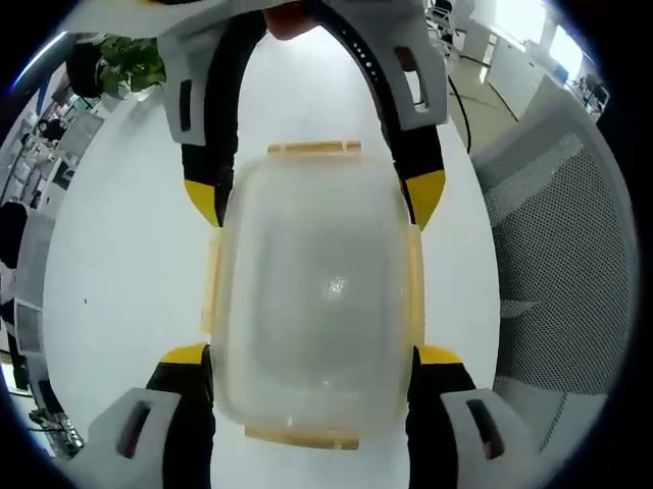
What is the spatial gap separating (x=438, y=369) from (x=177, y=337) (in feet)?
0.76

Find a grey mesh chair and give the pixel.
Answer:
[561,265]

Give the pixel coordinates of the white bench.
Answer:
(122,255)

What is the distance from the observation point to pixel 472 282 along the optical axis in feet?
0.53

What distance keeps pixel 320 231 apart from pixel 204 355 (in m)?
0.11

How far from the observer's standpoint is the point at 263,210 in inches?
6.44

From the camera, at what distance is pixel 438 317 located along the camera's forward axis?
0.514ft

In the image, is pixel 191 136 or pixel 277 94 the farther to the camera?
pixel 277 94

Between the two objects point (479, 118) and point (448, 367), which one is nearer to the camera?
point (448, 367)

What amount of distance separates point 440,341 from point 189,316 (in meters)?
0.24

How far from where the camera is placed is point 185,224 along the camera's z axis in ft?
0.70

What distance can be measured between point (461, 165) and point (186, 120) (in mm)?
259

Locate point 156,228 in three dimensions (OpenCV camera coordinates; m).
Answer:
(-0.212, -0.024, 0.220)

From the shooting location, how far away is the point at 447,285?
0.16 metres

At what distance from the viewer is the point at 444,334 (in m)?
0.15

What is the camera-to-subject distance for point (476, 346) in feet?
0.47

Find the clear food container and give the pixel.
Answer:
(311, 306)

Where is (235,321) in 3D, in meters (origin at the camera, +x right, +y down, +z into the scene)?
(-0.062, 0.054, 0.141)

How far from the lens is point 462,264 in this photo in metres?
0.17

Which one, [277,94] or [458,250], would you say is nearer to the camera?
[458,250]
